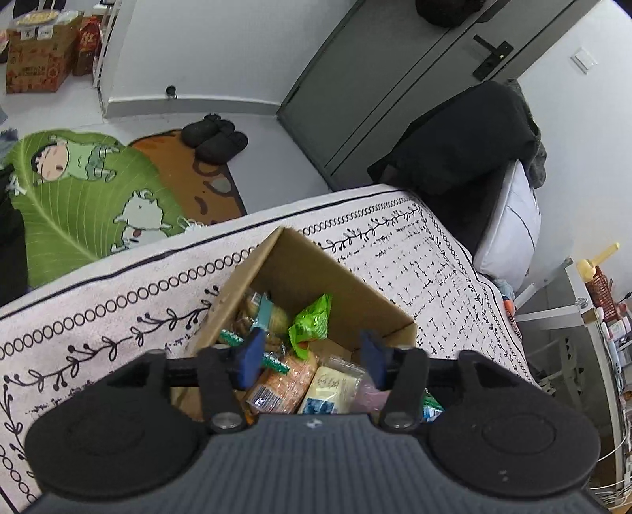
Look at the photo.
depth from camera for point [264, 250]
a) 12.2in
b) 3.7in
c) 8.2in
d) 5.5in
c) 8.2in
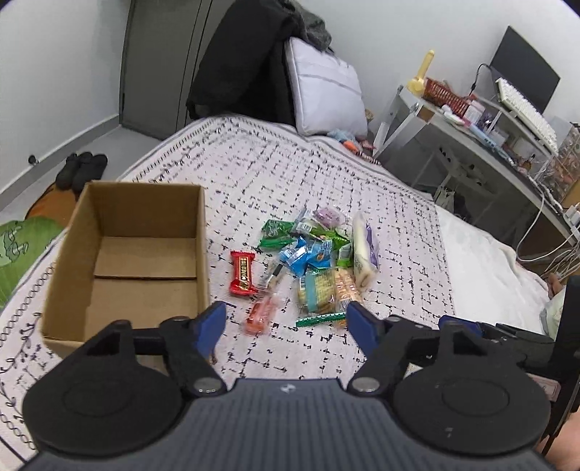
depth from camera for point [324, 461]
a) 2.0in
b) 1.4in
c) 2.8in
b) 1.4in
